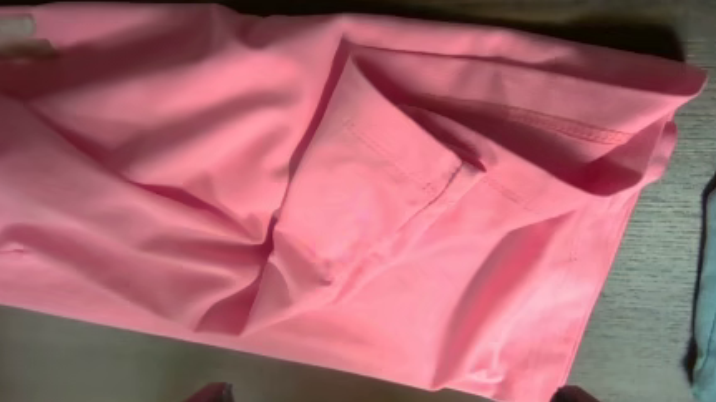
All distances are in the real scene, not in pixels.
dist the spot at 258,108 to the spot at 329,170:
0.034m
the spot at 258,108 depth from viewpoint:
0.198m
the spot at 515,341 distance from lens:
0.253m
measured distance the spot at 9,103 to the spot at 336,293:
0.153m
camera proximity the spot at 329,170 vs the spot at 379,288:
The spot at 329,170
